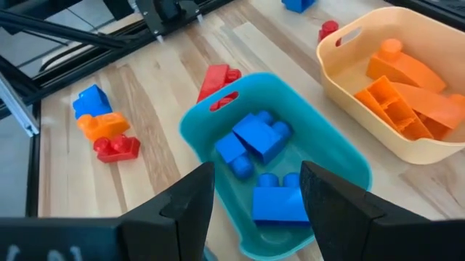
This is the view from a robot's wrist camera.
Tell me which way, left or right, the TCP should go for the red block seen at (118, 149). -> Left
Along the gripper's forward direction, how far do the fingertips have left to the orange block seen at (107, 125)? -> 27.8 centimeters
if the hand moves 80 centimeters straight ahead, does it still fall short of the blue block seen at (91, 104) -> No
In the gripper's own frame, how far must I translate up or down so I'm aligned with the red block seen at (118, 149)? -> 10.0 centimeters down
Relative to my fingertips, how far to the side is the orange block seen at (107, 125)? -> 23.0 centimeters left
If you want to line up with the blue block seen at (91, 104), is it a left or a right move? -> Left
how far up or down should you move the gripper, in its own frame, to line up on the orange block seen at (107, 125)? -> 7.4 centimeters down
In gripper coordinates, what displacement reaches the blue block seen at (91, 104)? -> 28.4 centimeters left / 5.0 centimeters down / 33.1 centimeters forward
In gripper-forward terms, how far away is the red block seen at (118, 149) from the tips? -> 23.8 centimeters
